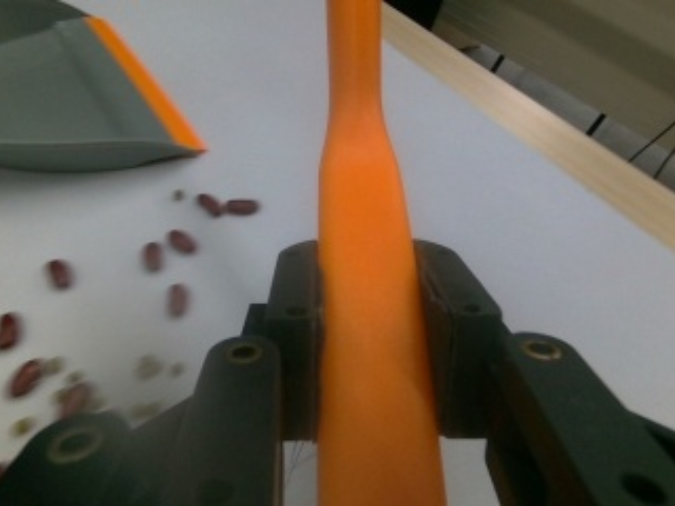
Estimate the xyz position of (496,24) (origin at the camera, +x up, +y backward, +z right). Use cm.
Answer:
(68.7, -138.2, 47.7)

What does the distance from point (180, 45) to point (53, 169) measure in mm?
164

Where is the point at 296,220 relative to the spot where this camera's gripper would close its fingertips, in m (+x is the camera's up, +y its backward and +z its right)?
(0.024, -0.130, -0.027)

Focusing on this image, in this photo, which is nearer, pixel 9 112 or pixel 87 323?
pixel 87 323

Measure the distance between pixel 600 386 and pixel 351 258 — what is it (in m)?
0.04

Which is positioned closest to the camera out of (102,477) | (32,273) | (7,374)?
(102,477)

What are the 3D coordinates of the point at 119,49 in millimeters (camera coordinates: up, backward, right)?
(144, -317, -154)

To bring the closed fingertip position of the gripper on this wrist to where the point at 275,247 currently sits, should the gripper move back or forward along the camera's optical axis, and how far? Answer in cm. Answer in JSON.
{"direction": "forward", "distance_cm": 11.5}

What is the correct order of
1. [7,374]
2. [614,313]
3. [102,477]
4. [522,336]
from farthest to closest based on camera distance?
1. [614,313]
2. [7,374]
3. [522,336]
4. [102,477]

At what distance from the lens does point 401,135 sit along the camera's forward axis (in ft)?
1.02

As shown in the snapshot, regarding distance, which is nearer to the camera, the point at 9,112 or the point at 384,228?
the point at 384,228

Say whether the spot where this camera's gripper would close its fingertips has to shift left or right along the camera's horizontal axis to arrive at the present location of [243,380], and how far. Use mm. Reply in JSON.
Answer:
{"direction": "left", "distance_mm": 18}

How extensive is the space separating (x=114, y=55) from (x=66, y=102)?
56 mm

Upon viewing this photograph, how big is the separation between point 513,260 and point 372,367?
192 mm

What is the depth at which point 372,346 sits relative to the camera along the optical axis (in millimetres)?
81

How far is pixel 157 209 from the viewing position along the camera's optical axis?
23.2 cm

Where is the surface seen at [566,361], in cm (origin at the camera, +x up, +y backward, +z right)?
(-1.6, -6.7, 3.3)

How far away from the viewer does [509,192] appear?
0.29m

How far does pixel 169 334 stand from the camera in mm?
188

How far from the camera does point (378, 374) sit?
3.11 inches

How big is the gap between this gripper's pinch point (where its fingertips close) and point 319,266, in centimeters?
2.3

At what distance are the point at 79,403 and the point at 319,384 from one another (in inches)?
4.89

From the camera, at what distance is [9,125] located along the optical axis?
0.25m

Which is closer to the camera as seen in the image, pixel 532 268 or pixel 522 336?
pixel 522 336

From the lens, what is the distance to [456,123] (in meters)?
0.33

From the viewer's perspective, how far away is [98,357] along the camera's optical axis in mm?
176

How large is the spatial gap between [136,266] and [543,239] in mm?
217
